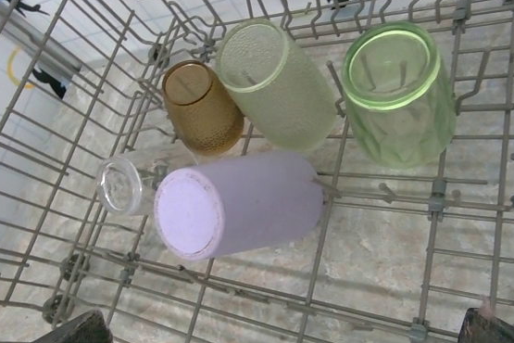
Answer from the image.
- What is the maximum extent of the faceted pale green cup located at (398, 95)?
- 111 mm
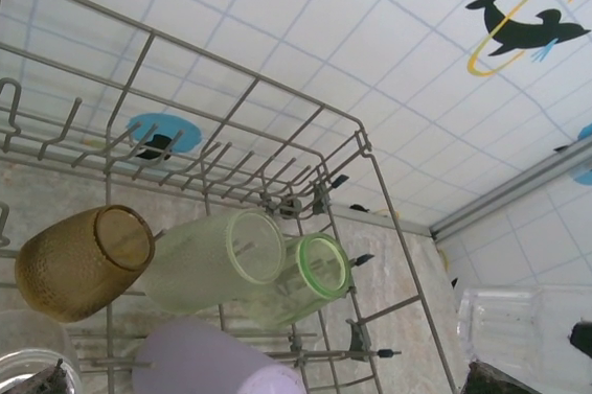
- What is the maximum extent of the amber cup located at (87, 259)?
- 97 mm
